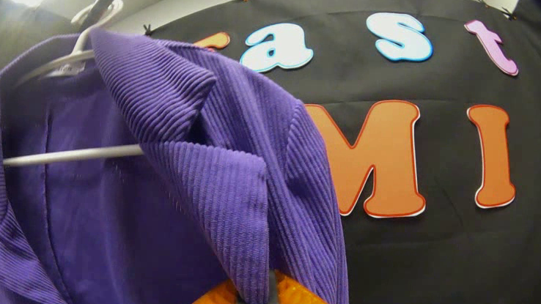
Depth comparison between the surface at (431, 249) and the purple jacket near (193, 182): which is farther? The surface at (431, 249)
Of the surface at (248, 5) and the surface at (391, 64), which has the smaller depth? The surface at (391, 64)
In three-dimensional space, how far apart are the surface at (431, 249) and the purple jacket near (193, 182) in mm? 596mm
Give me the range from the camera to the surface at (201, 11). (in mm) 875mm
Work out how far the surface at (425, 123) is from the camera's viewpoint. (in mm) 499mm
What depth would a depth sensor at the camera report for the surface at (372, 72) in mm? 569mm
